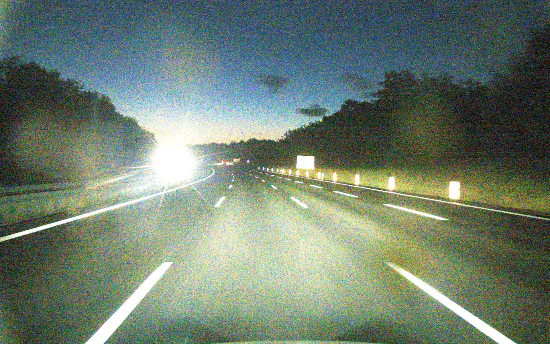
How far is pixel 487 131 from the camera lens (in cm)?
3283

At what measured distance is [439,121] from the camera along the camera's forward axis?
4145 centimetres

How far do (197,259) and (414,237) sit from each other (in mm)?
5208

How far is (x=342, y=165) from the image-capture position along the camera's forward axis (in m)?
72.2

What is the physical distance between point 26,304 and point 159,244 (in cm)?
426

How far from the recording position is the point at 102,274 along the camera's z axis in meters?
6.69

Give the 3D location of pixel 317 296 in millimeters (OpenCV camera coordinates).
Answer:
(467, 1477, 5624)

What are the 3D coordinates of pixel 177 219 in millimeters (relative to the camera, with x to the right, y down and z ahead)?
(-3080, 1454, 14016)

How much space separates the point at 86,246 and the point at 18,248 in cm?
118

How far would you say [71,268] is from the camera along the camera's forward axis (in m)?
7.11

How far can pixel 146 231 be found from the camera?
11.3 meters

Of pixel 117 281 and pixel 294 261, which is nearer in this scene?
pixel 117 281

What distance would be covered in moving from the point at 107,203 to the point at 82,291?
14823 millimetres

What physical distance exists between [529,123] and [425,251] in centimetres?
2180

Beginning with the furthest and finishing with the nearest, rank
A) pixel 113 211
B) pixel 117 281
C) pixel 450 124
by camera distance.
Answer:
1. pixel 450 124
2. pixel 113 211
3. pixel 117 281

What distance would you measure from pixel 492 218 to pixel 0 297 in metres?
13.9

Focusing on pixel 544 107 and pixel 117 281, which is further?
pixel 544 107

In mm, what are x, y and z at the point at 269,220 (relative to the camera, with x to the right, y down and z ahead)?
(-289, 1479, 13945)

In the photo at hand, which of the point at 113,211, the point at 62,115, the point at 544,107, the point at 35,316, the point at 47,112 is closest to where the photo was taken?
the point at 35,316

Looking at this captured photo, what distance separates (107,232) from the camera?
1121cm

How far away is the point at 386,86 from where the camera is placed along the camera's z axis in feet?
206

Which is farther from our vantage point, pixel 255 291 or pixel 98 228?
pixel 98 228

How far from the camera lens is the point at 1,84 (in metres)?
67.2
